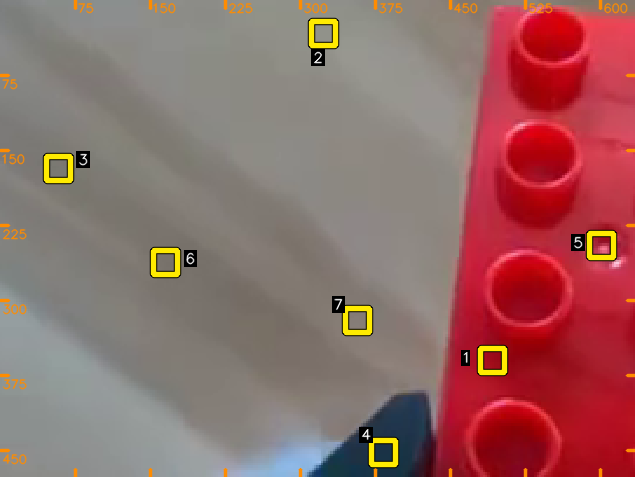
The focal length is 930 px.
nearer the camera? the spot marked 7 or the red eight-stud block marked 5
The red eight-stud block marked 5
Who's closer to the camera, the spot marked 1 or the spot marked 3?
The spot marked 1
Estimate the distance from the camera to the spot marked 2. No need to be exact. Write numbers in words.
Twenty-three centimetres
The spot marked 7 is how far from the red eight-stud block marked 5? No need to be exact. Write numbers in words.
Thirteen centimetres
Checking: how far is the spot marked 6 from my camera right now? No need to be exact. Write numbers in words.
Twenty-two centimetres
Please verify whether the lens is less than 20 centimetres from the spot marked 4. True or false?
True
